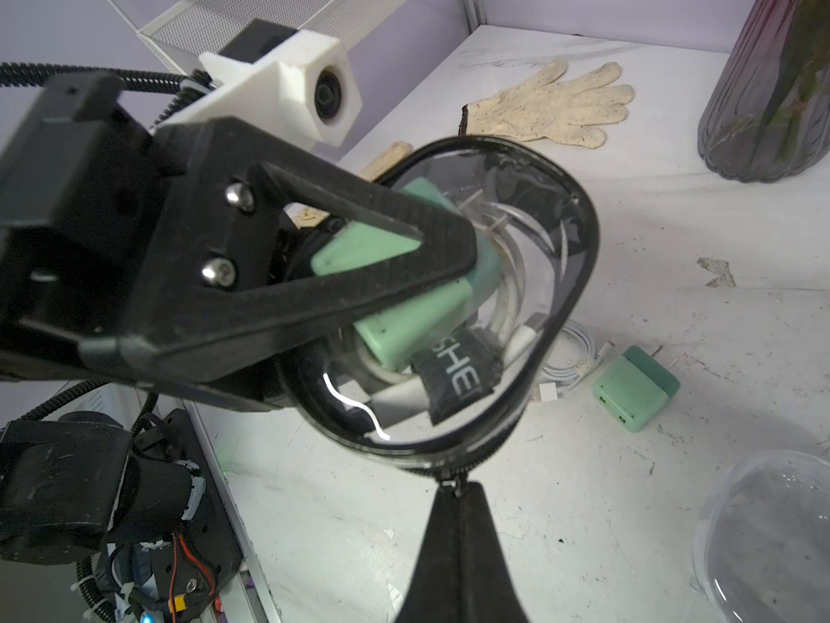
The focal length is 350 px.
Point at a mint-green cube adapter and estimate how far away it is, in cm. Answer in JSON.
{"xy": [637, 386], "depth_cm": 25.2}
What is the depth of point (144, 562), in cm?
32.3
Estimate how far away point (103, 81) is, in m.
0.08
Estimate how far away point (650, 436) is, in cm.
25.8
